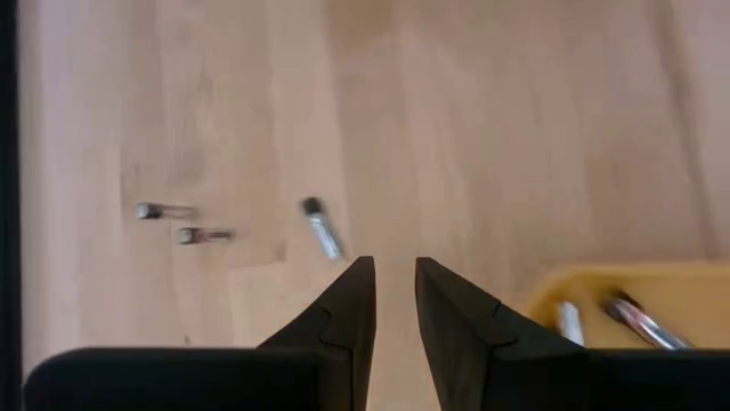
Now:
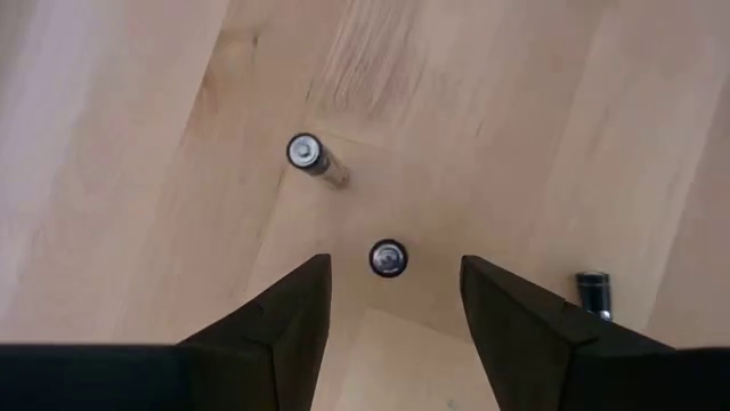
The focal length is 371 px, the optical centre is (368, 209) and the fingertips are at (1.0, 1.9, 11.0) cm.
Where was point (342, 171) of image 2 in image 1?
[185, 210]
